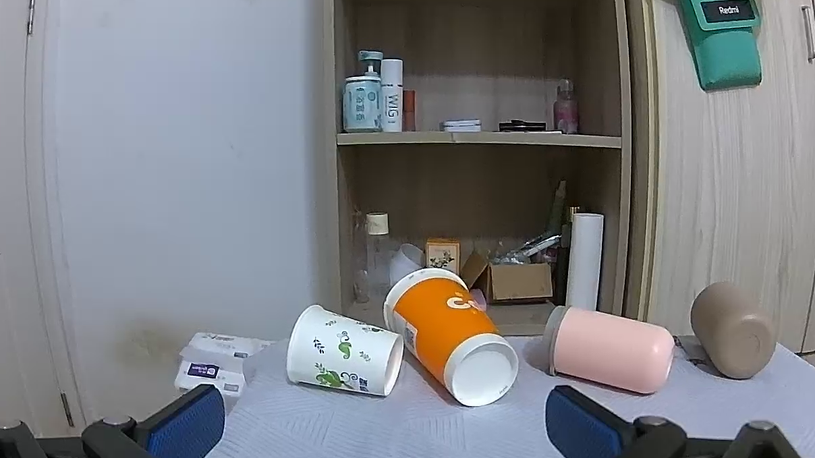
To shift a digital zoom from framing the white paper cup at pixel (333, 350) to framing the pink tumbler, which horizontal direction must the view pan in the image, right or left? Right
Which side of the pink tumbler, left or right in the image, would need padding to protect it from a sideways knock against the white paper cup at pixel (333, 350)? Left
